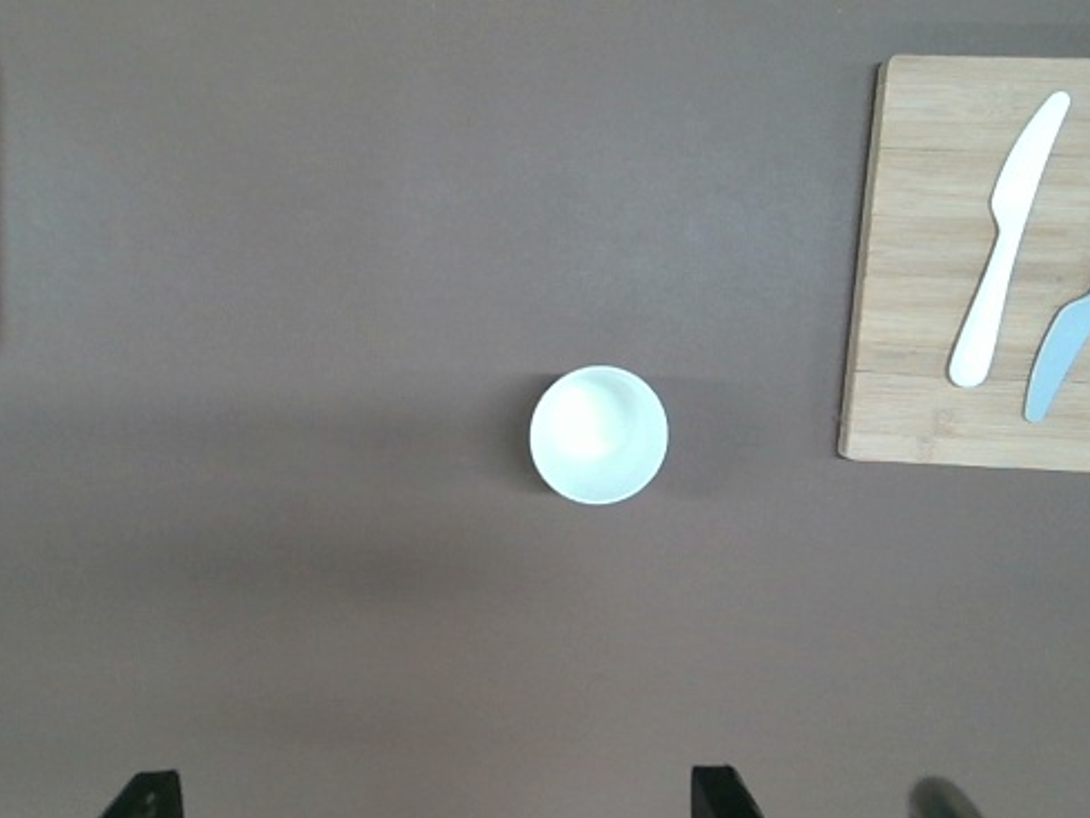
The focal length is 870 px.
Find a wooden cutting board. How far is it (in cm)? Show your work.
Location: (912, 375)
Endpoints: (1019, 465), (1032, 58)
Apparent size = √((1032 - 1019)² + (465 - 58)²) = 407 px
True size ≈ 23.9 cm
Distance from the camera = focal length · true size / apparent size = 870 · 23.9 / 407 = 51.1 cm
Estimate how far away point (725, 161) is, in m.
0.524
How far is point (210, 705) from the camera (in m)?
0.605
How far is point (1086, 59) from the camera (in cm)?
50.1
